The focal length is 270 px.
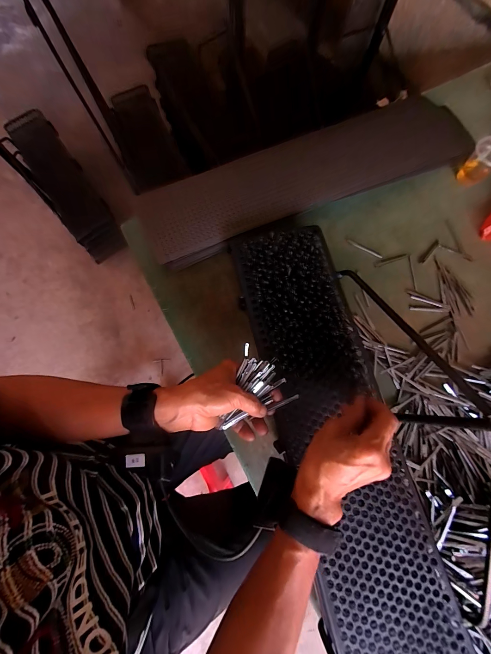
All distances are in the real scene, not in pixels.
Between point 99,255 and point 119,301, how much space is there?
0.19m

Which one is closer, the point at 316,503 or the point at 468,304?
the point at 316,503

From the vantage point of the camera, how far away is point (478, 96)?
65.2 centimetres

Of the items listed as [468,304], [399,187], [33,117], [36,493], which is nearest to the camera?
[36,493]

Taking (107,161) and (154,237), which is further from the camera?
(107,161)

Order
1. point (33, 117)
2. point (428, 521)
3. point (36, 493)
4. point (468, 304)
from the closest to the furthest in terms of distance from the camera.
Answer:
1. point (36, 493)
2. point (428, 521)
3. point (468, 304)
4. point (33, 117)

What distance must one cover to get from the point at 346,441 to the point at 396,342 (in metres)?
0.26

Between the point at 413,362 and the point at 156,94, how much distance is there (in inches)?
51.40

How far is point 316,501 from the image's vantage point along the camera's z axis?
26.7 cm

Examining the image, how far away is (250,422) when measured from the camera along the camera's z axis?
33.3 centimetres

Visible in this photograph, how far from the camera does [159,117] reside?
1149 millimetres

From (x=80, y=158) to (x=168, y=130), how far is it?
0.39m

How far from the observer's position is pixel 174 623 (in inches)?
14.22

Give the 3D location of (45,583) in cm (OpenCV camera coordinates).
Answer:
(-14.2, 18.2, 19.3)

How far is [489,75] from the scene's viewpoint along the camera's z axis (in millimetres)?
653

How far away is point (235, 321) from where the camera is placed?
0.44 meters

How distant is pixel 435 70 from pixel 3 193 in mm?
1627

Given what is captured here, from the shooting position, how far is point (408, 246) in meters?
0.51

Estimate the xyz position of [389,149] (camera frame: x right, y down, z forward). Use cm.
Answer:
(28.2, -34.6, 53.1)

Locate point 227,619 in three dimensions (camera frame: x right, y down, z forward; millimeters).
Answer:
(-17, 278, 259)

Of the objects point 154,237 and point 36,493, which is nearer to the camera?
point 36,493

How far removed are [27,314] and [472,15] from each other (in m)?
1.75

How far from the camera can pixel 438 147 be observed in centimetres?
52.9
